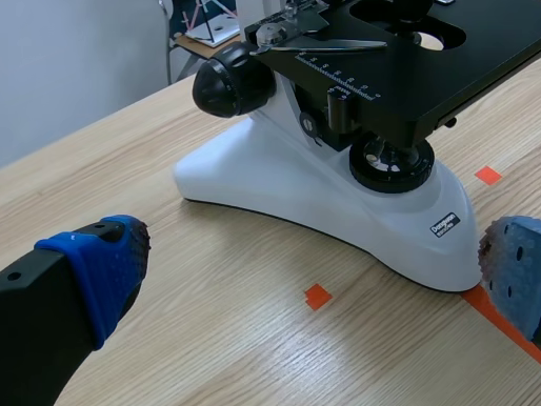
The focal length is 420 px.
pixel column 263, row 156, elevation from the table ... 2.3 inches
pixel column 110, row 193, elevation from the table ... 0.0 inches
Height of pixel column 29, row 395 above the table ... 9.4 inches
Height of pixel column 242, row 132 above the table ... 2.4 inches
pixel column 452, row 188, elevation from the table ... 2.4 inches
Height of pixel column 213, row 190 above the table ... 1.1 inches
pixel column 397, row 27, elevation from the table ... 7.2 inches
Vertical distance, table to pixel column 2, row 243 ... 0.0 inches
